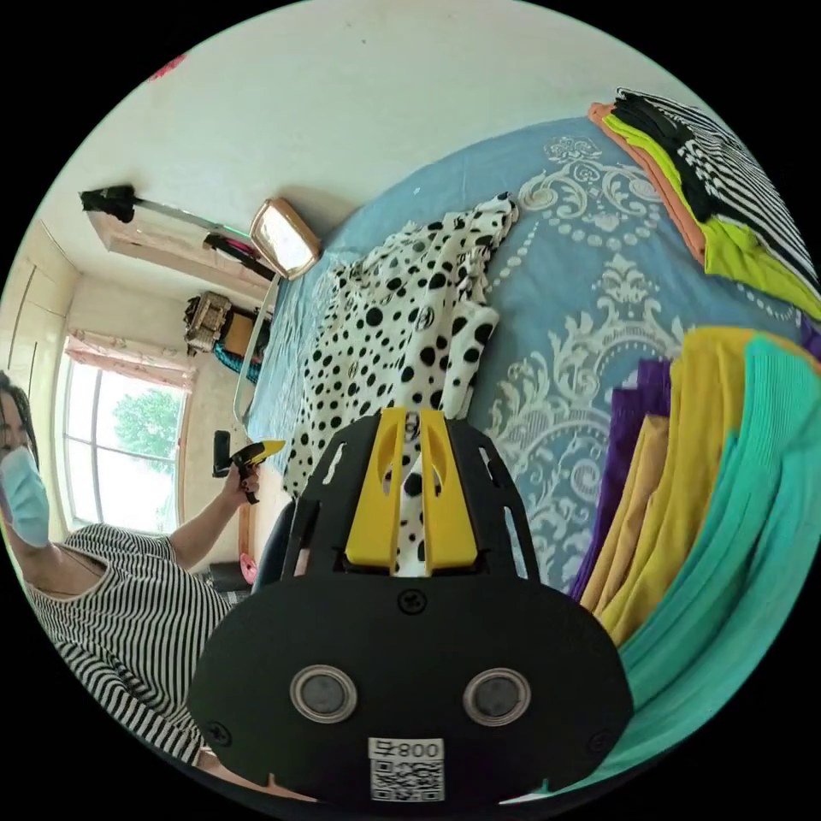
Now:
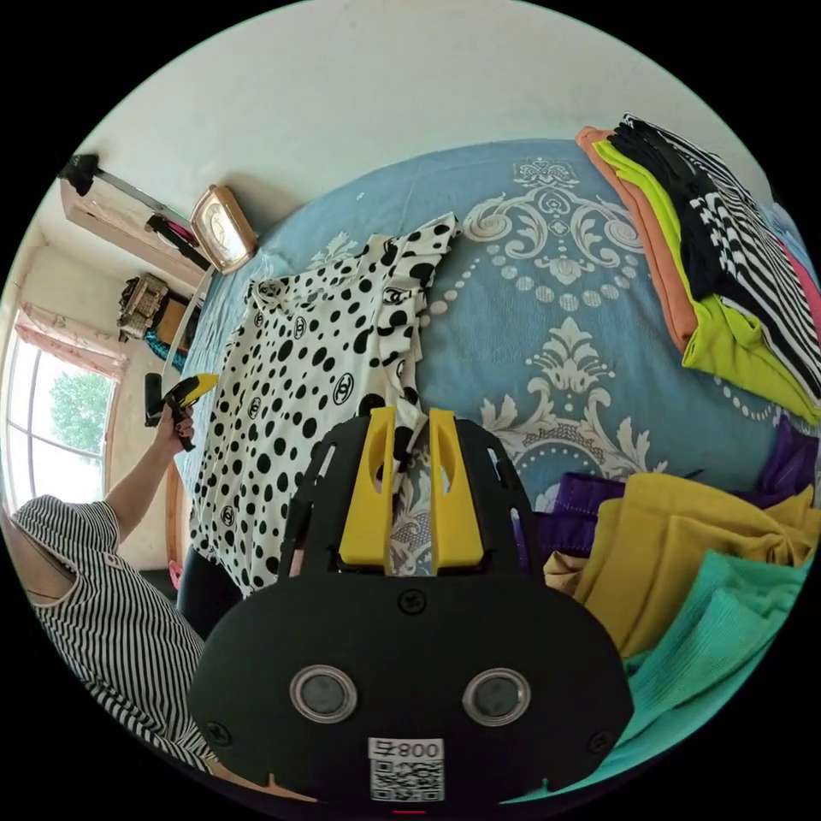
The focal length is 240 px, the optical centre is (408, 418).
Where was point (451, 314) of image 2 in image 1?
[526, 264]
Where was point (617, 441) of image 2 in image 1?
[672, 334]
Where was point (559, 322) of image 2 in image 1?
[610, 258]
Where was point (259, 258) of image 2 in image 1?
[327, 259]
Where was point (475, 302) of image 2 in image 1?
[543, 253]
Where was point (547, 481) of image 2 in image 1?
[627, 369]
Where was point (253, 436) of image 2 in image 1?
[354, 391]
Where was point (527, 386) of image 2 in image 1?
[596, 303]
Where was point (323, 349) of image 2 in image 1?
[418, 309]
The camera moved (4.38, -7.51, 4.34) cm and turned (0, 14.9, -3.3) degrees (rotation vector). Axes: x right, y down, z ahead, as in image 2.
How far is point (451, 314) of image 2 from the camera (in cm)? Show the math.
Same point in image 1: (526, 264)
Lens distortion: too large to triangulate
Estimated depth ≈ 21.3 cm
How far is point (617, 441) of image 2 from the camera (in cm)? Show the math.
Same point in image 1: (672, 334)
Lens distortion: too large to triangulate
Estimated depth ≈ 13.1 cm
